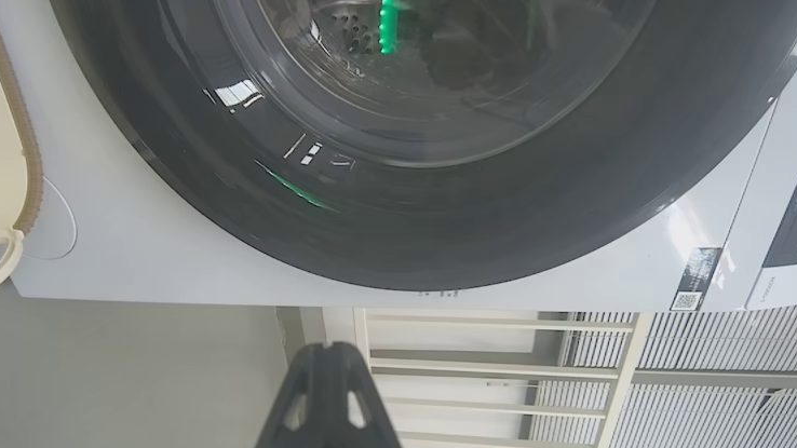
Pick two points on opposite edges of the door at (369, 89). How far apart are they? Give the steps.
Actual size ~ 41.8 cm
Opposite edges: (93, 89), (777, 89)
Size in the image = 777 - 93 = 684 px
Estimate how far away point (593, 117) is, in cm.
34.8
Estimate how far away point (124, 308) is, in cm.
77.5
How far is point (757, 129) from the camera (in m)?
0.35
